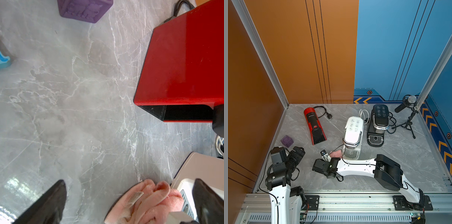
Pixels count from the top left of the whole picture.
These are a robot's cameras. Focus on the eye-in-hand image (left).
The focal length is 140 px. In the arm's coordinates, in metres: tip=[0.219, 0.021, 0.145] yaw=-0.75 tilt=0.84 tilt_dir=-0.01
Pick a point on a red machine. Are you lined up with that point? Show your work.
Red machine: at (206, 59)
Going straight down, the gripper lands at: (69, 150)
Offset right in the image ≈ 0.144 m
Offset up in the image ≈ 0.117 m
Image right, in the arm's axes = (cos(yaw), sin(yaw)) = (cos(-0.75), sin(-0.75)) = (0.732, -0.682)
Image up, in the arm's axes = (-sin(yaw), cos(yaw)) = (0.682, 0.732)
Move = offset right × image right + offset up × image up = 0.144 × (0.732, -0.682) + 0.117 × (0.682, 0.732) = (0.185, -0.013) m
Target = tip + move = (0.219, 0.021) + (0.185, -0.013) = (0.404, 0.008) m
Distance to move = √(0.185² + (-0.013)²) = 0.185 m
Lined up (within 0.02 m)? 0.185 ≥ 0.02, so no
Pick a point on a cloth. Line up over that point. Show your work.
Cloth: at (143, 206)
Going straight down, the gripper lands at: (69, 150)
Offset right in the image ≈ 0.112 m
Offset up in the image ≈ -0.099 m
Image right, in the arm's axes = (cos(yaw), sin(yaw)) = (cos(-0.75), sin(-0.75)) = (0.732, -0.682)
Image up, in the arm's axes = (-sin(yaw), cos(yaw)) = (0.682, 0.732)
Move = offset right × image right + offset up × image up = 0.112 × (0.732, -0.682) + (-0.099) × (0.682, 0.732) = (0.014, -0.149) m
Target = tip + move = (0.219, 0.021) + (0.014, -0.149) = (0.233, -0.128) m
Distance to move = √(0.014² + (-0.149)²) = 0.150 m
Lined up to begin with (within 0.02 m)? 0.150 ≥ 0.02, so no
